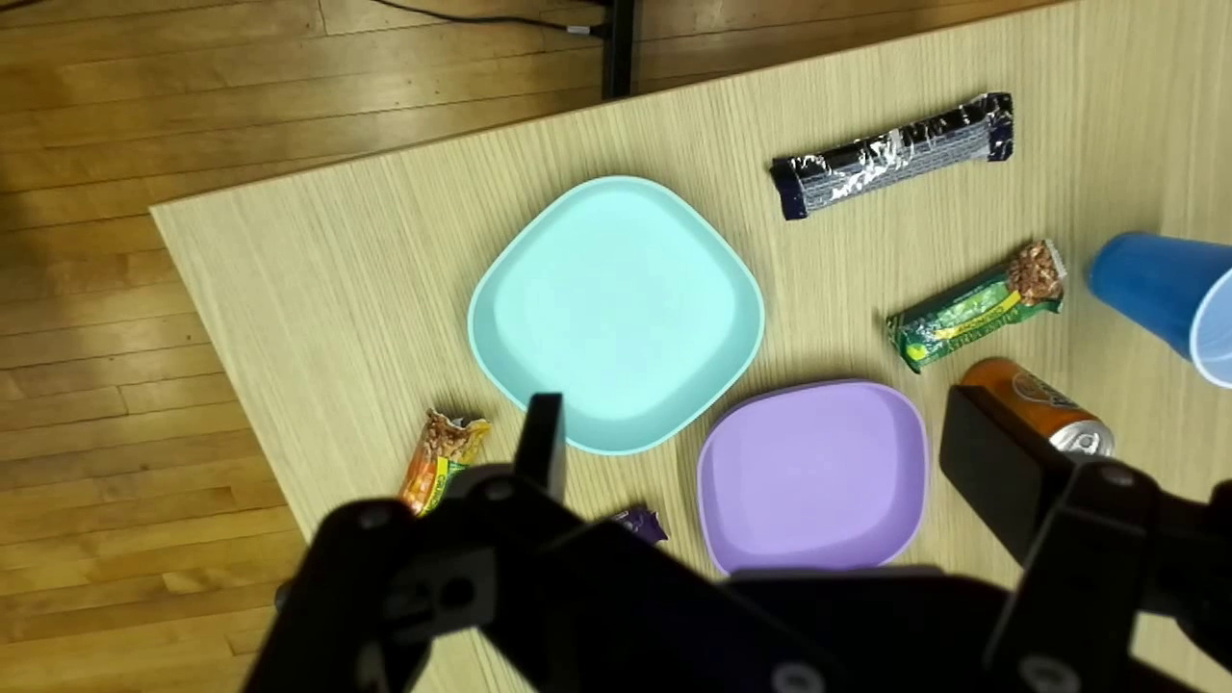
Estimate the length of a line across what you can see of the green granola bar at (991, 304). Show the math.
Actual span ≈ 13.3 cm
Edges: (899, 354), (1063, 267)
Apparent span = √((1063 − 899)² + (354 − 267)²) = 186 px
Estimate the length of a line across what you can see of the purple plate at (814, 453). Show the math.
Actual span ≈ 18.6 cm
Edges: (697, 479), (927, 472)
Apparent span = √((927 − 697)² + (479 − 472)²) = 230 px
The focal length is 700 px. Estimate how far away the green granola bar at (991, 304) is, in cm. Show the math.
Depth = focal length × actual span ÷ apparent span = 700 × 13.3 ÷ 186 = 50.1 cm
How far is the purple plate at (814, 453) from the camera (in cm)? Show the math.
Depth = focal length × actual span ÷ apparent span = 700 × 18.6 ÷ 230 = 56.6 cm
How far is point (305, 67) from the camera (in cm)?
110.1
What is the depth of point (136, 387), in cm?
127.8
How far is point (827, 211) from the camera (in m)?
0.50
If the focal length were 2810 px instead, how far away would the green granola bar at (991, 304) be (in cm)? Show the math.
Depth = focal length × actual span ÷ apparent span = 2810 × 13.3 ÷ 186 = 200.9 cm
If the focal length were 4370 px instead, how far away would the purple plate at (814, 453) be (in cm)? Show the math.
Depth = focal length × actual span ÷ apparent span = 4370 × 18.6 ÷ 230 = 353.4 cm
